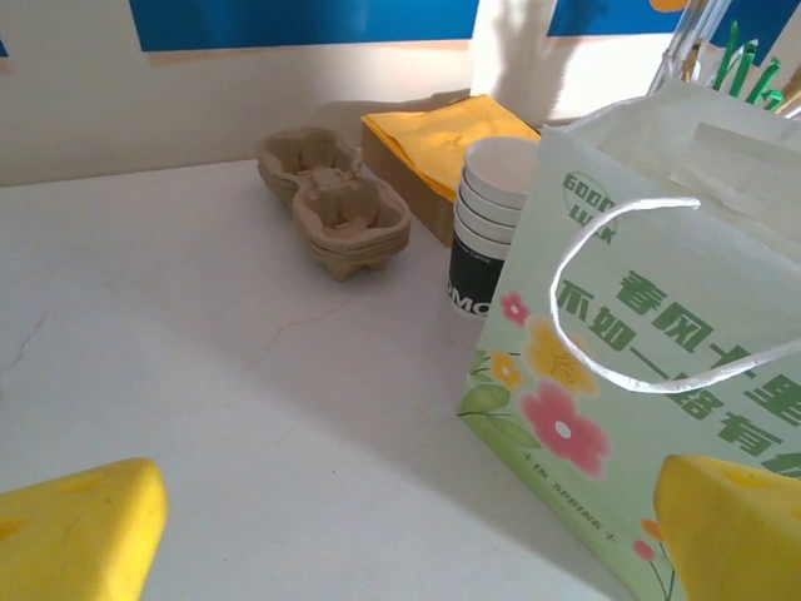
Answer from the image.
### Current distance from fingertips to the white handle? Answer in cm.
13.8 cm

### I need the approach-axis distance from the fingertips to the bag located at <666, 293>. Answer in cm.
11.8 cm

### Measure the sideways offset of the bag located at <666, 293> from the jaws. Answer in cm.
10.9 cm to the right

